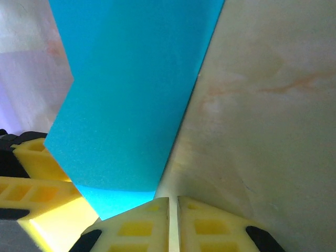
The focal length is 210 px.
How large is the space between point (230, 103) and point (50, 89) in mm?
185

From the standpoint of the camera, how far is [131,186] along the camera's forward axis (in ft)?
0.321

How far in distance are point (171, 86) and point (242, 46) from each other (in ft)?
0.084

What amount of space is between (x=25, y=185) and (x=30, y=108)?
26.0 centimetres

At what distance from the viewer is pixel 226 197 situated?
72 millimetres

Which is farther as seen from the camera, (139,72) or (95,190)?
(95,190)

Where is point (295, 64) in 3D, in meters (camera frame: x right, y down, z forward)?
(0.027, -0.013, 0.043)

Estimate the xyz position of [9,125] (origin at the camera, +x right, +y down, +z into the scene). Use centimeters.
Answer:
(-46.2, -0.3, 58.4)

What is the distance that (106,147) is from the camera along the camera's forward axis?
8.6 centimetres

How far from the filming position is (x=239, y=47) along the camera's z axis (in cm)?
5.0

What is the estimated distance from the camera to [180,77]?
0.213 ft

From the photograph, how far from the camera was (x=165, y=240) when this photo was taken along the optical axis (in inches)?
2.32

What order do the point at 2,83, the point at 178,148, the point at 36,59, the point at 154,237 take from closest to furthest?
the point at 154,237 < the point at 178,148 < the point at 36,59 < the point at 2,83

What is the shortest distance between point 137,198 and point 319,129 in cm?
8.4

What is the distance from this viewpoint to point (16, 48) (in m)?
0.231

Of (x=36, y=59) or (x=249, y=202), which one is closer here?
(x=249, y=202)

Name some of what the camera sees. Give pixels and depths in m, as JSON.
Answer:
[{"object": "paper", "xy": [131, 94], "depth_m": 0.072}]

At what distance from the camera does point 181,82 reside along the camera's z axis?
0.066 meters
